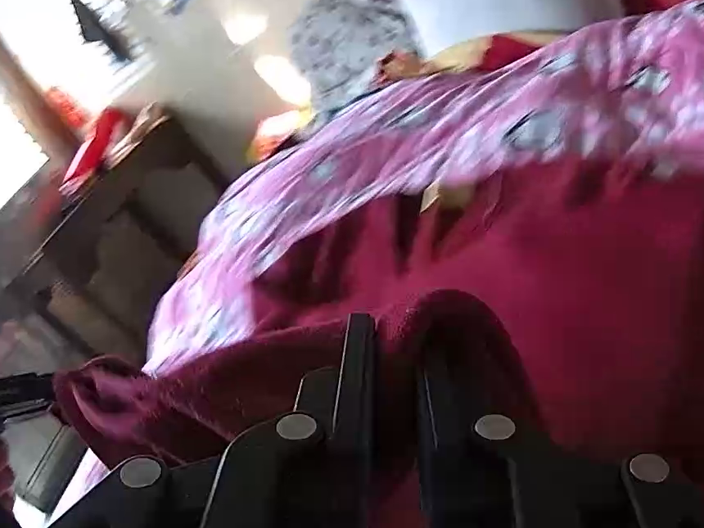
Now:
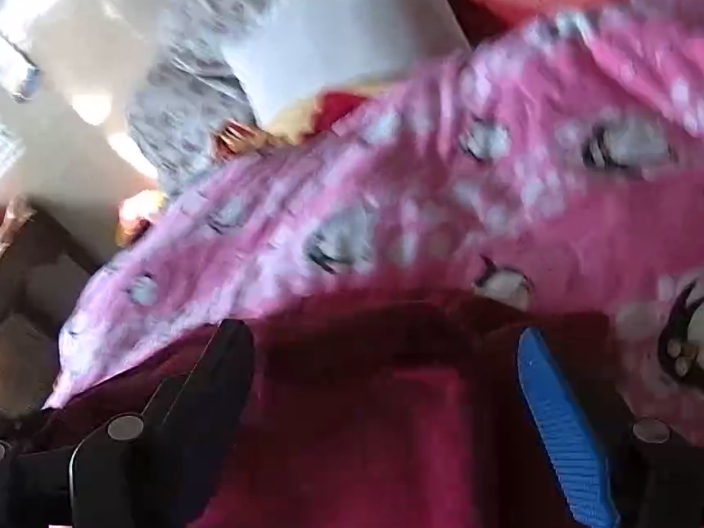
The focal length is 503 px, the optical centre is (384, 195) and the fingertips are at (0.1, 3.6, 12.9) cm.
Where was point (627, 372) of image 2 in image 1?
out of view
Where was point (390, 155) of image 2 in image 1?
[570, 81]
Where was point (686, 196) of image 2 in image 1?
out of view
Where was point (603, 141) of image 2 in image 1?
out of view
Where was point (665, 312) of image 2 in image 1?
out of view
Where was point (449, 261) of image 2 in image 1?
[620, 155]
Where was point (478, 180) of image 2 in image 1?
[643, 105]
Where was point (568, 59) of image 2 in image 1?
out of view
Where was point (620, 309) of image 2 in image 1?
out of view
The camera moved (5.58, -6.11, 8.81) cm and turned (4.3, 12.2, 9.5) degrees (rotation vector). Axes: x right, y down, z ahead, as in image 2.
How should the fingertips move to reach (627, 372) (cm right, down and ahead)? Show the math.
In image 1: out of view, so can't triangulate
Depth ≈ 17.2 cm
Right of the camera ≈ 9.5 cm
Down from the camera ≈ 6.9 cm
From the fingertips = (right, down, depth) - fingertips = (9.5, 6.9, 17.2) - (0.1, 3.6, 12.9) = (9.4, 3.3, 4.3) cm
If I closed now, would that point be between the fingertips? no
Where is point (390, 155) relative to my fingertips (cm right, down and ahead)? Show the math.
In image 1: (570, 81)
Lens distortion: too large to triangulate
Depth ≈ 37.5 cm
Right of the camera = (x - centre x) * depth / focal length = (390 - 384) * 37.5 / 503 = 0.4 cm
Down from the camera = (y - centre y) * depth / focal length = (155 - 195) * 37.5 / 503 = -3.0 cm
From the fingertips = (right, down, depth) - fingertips = (0.4, -3.0, 37.5) - (0.1, 3.6, 12.9) = (0.3, -6.6, 24.6) cm
If I closed now, would that point be between the fingertips? no
